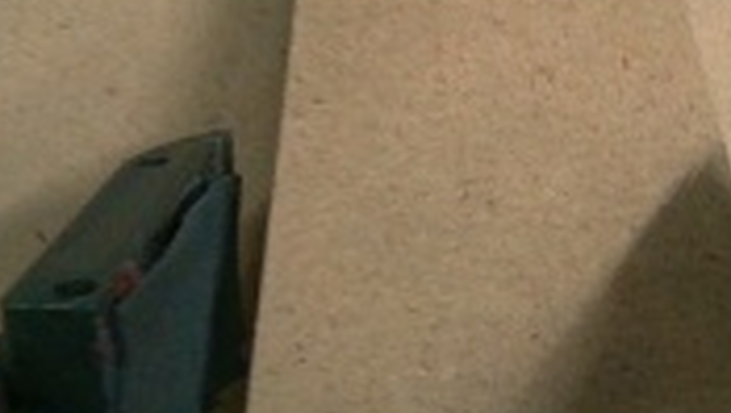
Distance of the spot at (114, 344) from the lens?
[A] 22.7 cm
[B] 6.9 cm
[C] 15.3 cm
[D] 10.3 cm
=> B
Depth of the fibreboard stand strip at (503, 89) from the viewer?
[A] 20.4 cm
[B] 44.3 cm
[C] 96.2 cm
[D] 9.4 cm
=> D
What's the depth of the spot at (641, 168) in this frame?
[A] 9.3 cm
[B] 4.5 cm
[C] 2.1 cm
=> A
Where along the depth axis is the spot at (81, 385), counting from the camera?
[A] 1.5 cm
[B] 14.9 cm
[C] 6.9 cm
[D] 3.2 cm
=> C
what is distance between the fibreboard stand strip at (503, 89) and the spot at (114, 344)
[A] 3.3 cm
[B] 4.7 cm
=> B
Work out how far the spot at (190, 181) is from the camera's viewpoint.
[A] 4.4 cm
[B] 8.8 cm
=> B
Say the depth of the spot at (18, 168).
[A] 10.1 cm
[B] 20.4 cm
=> A
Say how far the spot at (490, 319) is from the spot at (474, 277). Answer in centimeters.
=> 0.4 cm.
